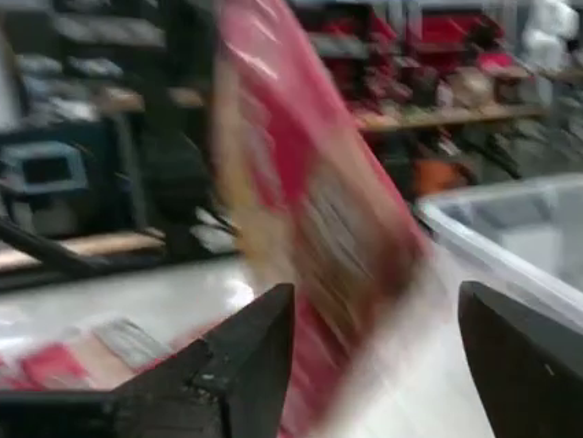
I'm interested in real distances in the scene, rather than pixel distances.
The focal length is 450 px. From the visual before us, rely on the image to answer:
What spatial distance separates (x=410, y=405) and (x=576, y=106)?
12.669 ft

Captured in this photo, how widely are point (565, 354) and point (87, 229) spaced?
2.792 metres

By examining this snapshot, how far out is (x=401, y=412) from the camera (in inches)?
12.94

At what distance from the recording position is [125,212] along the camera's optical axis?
2.681 meters

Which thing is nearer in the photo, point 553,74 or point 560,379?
point 560,379

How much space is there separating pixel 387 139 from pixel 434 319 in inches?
110.15

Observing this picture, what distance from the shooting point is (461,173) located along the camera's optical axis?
288.0 centimetres

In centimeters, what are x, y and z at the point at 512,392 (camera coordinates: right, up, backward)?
(4.0, -3.1, -7.6)

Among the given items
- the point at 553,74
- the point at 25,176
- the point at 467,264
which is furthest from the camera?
the point at 553,74

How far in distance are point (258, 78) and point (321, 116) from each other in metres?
0.021

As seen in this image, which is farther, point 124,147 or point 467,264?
point 124,147

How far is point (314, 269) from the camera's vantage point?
0.126m

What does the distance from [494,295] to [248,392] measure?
5.5cm

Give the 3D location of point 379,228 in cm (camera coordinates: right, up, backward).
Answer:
(2.3, -0.3, -11.3)

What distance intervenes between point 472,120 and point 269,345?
10.846 feet

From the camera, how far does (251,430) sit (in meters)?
0.071

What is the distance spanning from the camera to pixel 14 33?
369.4 cm

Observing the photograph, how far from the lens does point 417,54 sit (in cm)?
411.2

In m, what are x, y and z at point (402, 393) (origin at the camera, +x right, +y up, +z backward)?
(0.090, -0.140, -0.347)

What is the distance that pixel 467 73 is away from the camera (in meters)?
3.339

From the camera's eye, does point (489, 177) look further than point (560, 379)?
Yes

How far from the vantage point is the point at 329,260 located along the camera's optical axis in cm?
12.2

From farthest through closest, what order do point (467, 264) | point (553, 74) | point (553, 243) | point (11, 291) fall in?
point (553, 74), point (11, 291), point (553, 243), point (467, 264)
